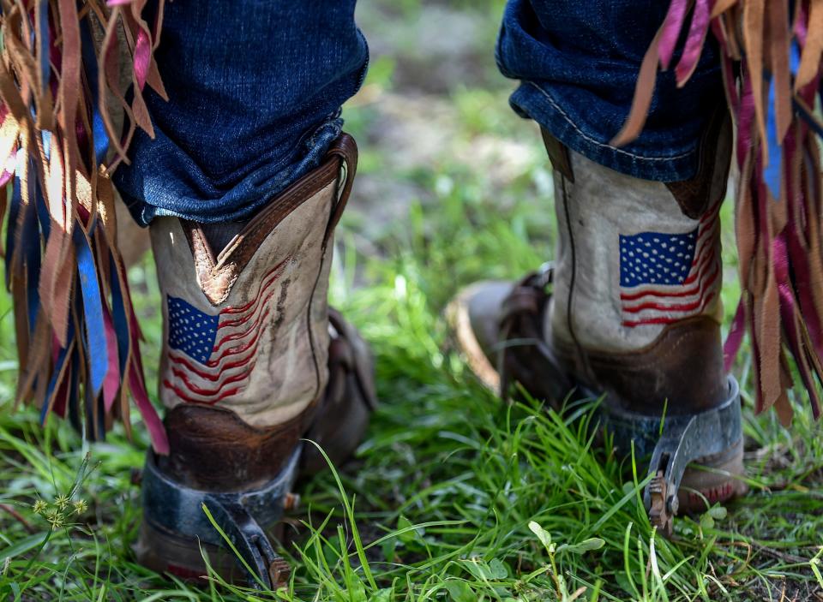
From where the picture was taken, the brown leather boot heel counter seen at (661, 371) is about 0.87 m away.
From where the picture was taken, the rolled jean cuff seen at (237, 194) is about 0.77 m away.
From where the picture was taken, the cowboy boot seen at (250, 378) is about 0.84 m away.
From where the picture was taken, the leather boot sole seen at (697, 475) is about 0.87 m away.
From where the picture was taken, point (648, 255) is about 0.84 m away.
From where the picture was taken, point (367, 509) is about 0.94 m away.
